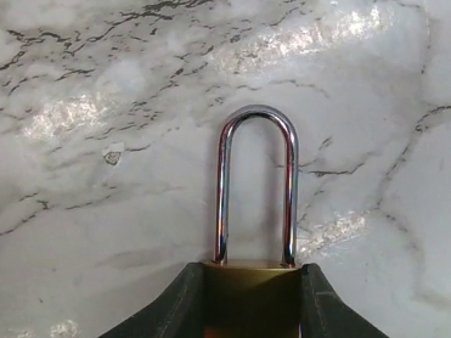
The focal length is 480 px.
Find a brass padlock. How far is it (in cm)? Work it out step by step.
Pixel: (253, 296)
Edge pixels: (216, 227), (296, 227)
Apparent size = 296 - 216 = 80 px
Physical size ≈ 2.6 cm
Depth = focal length · physical size / apparent size = 480 · 2.6 / 80 = 15.6 cm
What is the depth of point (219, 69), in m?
0.144
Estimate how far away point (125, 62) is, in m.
0.139
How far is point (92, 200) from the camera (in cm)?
14.3
